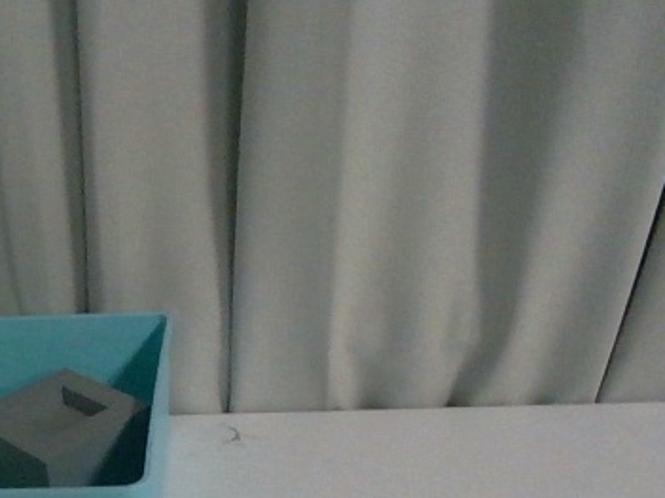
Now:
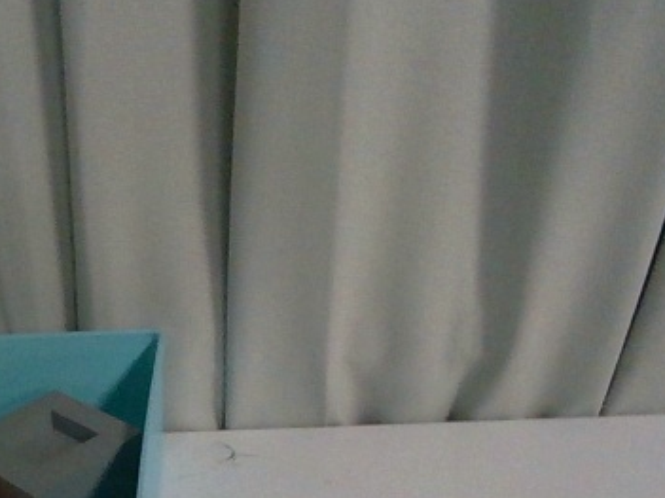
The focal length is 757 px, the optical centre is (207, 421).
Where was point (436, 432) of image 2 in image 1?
[436, 417]
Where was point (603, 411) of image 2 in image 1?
[599, 399]
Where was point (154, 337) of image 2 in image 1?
[162, 319]
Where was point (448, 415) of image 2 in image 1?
[447, 401]
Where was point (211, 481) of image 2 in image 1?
[216, 461]
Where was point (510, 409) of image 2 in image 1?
[509, 396]
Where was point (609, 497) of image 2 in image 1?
[603, 478]
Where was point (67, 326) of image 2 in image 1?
[77, 309]
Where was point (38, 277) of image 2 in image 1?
[51, 261]
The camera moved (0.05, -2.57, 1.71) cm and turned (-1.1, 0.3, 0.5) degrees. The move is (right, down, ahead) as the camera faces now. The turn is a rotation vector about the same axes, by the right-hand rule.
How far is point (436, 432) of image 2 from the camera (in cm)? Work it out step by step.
In image 1: (436, 417)
Lens distortion: small
Without the rotation = (436, 417) rotated by (1.1, -0.3, -0.5) degrees = (432, 401)
Disparity in y = 401 − 432 = -31 px
Pixels from centre = 401 − 421 = -20 px
Depth = (focal length × move down − pixels from centre × move ahead) / disparity = (757 × (-2.57) − (-20) × 1.71) / (-31) = (-1945.49 − (-34.2)) / (-31) = -1911.29 / (-31) = 61.7 cm
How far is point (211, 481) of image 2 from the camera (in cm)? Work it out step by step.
In image 1: (216, 461)
Lens distortion: small
Without the rotation = (216, 461) rotated by (1.1, -0.3, -0.5) degrees = (212, 446)
Disparity in y = 446 − 481 = -35 px
Pixels from centre = 446 − 421 = 25 px
Depth = (focal length × move down − pixels from centre × move ahead) / disparity = (757 × (-2.57) − 25 × 1.71) / (-35) = (-1945.49 − 42.75) / (-35) = -1988.24 / (-35) = 56.8 cm
